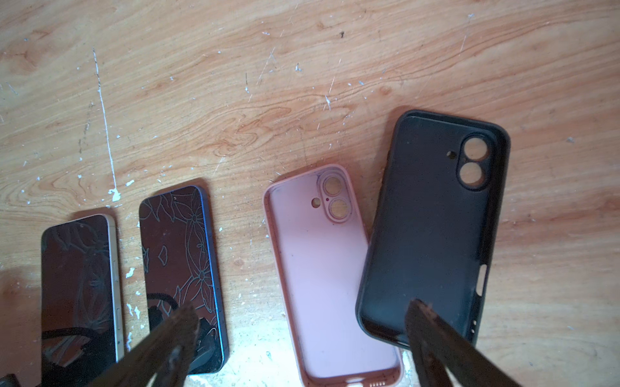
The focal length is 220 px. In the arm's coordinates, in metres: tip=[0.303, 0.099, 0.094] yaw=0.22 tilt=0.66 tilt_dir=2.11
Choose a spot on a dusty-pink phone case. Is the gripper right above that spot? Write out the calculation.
Dusty-pink phone case: pixel (329, 278)
Spot straight below the gripper: (328, 274)
Gap right in the image ~ 0.001 m
Gap up in the image ~ -0.003 m
Image right, in the arm's axes = (cos(yaw), sin(yaw)) = (cos(0.22), sin(0.22)) = (0.976, 0.218)
Image up, in the arm's axes = (-sin(yaw), cos(yaw)) = (-0.218, 0.976)
Move = gap right * image right + gap up * image up = 0.001 * (0.976, 0.218) + (-0.003) * (-0.218, 0.976) = (0.002, -0.003) m
Target = tip + move = (0.303, 0.099) + (0.002, -0.003) = (0.305, 0.096) m
Length of the move = sqrt(0.002**2 + (-0.003)**2) = 0.004 m
Lined up (within 0.02 m)? 0.004 < 0.02, so yes
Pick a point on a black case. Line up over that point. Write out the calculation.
Black case: pixel (433, 214)
Spot straight below the gripper: (328, 274)
Gap right in the image ~ 0.077 m
Gap up in the image ~ 0.043 m
Image right, in the arm's axes = (cos(yaw), sin(yaw)) = (cos(0.22), sin(0.22)) = (0.976, 0.218)
Image up, in the arm's axes = (-sin(yaw), cos(yaw)) = (-0.218, 0.976)
Move = gap right * image right + gap up * image up = 0.077 * (0.976, 0.218) + 0.043 * (-0.218, 0.976) = (0.066, 0.059) m
Target = tip + move = (0.303, 0.099) + (0.066, 0.059) = (0.369, 0.158) m
Length of the move = sqrt(0.066**2 + 0.059**2) = 0.089 m
Lined up to begin with (within 0.02 m)? 0.089 >= 0.02, so no
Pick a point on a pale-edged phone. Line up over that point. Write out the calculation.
Pale-edged phone: pixel (80, 281)
Spot straight below the gripper: (328, 274)
Gap right in the image ~ -0.249 m
Gap up in the image ~ -0.020 m
Image right, in the arm's axes = (cos(yaw), sin(yaw)) = (cos(0.22), sin(0.22)) = (0.976, 0.218)
Image up, in the arm's axes = (-sin(yaw), cos(yaw)) = (-0.218, 0.976)
Move = gap right * image right + gap up * image up = -0.249 * (0.976, 0.218) + (-0.020) * (-0.218, 0.976) = (-0.239, -0.074) m
Target = tip + move = (0.303, 0.099) + (-0.239, -0.074) = (0.064, 0.025) m
Length of the move = sqrt((-0.239)**2 + (-0.074)**2) = 0.250 m
Lined up to begin with (within 0.02 m)? 0.250 >= 0.02, so no
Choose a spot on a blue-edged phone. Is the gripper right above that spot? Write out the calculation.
Blue-edged phone: pixel (181, 261)
Spot straight below the gripper: (328, 274)
Gap right in the image ~ -0.130 m
Gap up in the image ~ 0.004 m
Image right, in the arm's axes = (cos(yaw), sin(yaw)) = (cos(0.22), sin(0.22)) = (0.976, 0.218)
Image up, in the arm's axes = (-sin(yaw), cos(yaw)) = (-0.218, 0.976)
Move = gap right * image right + gap up * image up = -0.130 * (0.976, 0.218) + 0.004 * (-0.218, 0.976) = (-0.128, -0.024) m
Target = tip + move = (0.303, 0.099) + (-0.128, -0.024) = (0.175, 0.075) m
Length of the move = sqrt((-0.128)**2 + (-0.024)**2) = 0.130 m
Lined up (within 0.02 m)? 0.130 >= 0.02, so no
